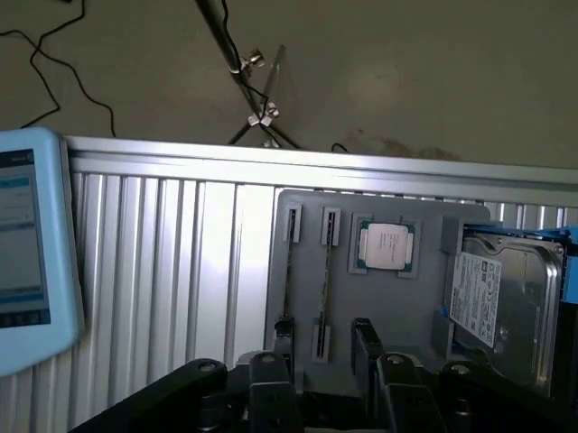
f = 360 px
depth to the square silver chip seen at (387, 246) (m): 0.33
foreground pick, the ribbed metal table seen at (163, 253) vs the surface at (181, 102): ribbed metal table seen at (163, 253)
depth of the surface at (424, 127) (m): 1.17
depth order the grey plastic holder seen at (424, 271) vs the surface at (429, 136) - farther: surface at (429, 136)
the surface at (27, 50) depth estimate (m): 1.17
the surface at (372, 45) distance to camera (m): 1.17
depth to the surface at (165, 160) (m): 0.36
